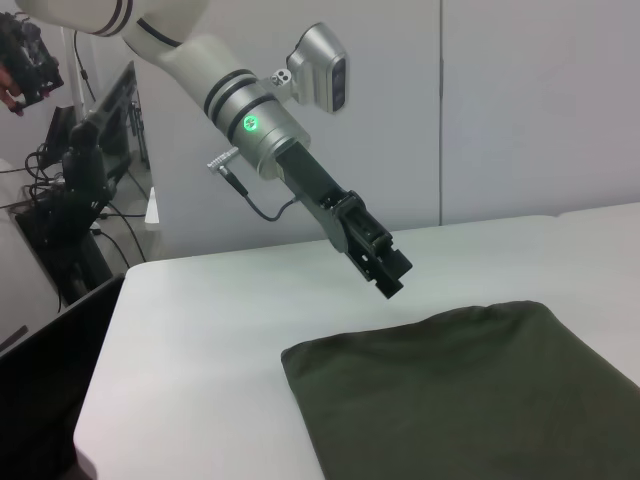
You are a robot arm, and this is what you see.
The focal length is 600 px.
> Where along the depth axis is the pale wall @ (520, 100), counting from the camera? Tell me briefly.
I'd estimate 32.4 inches.
